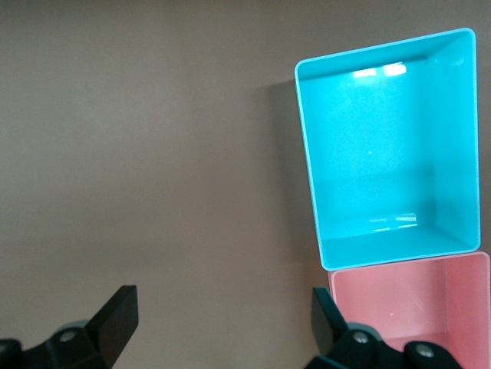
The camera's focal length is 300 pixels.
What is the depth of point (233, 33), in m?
0.502
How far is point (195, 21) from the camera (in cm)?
50.2
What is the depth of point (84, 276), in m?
0.610
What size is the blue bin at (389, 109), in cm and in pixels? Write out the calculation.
Real size ≈ 32.3 cm
Edge pixels: (383, 44), (411, 258)
Apparent size = √((411 − 383)² + (258 − 44)²) = 216 px
